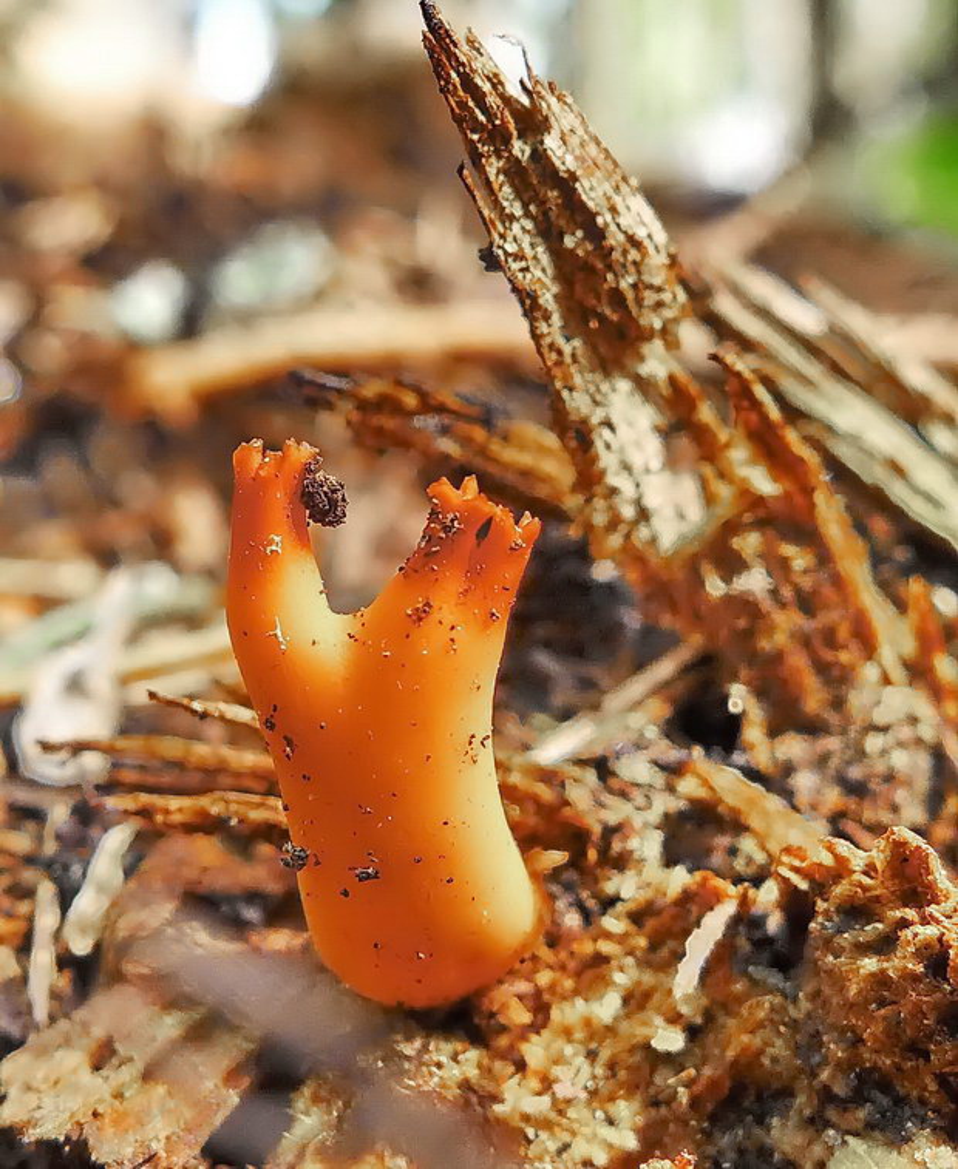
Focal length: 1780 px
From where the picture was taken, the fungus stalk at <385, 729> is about 7.4 cm away.
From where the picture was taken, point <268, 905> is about 8.4 cm away.
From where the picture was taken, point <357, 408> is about 9.2 cm away.
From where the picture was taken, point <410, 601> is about 7.4 cm away.
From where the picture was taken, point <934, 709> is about 8.7 cm away.
